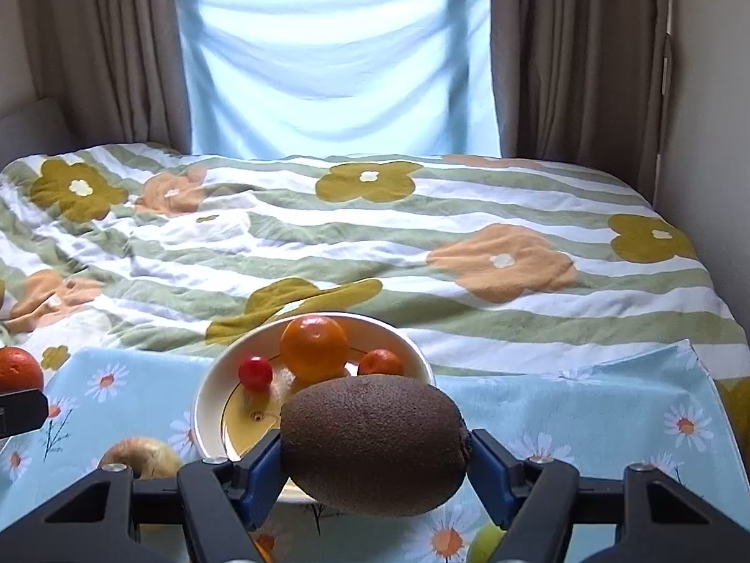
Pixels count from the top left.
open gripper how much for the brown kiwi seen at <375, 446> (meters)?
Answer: Best guess: 0.052 meters.
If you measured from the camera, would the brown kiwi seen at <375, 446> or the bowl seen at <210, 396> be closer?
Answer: Pretty sure it's the brown kiwi.
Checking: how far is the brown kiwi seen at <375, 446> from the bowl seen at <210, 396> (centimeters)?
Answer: Roughly 29.9 centimeters.
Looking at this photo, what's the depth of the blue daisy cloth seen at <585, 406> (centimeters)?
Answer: Roughly 37.6 centimeters from the viewpoint.
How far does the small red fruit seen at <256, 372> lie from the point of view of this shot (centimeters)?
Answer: About 39.3 centimeters.
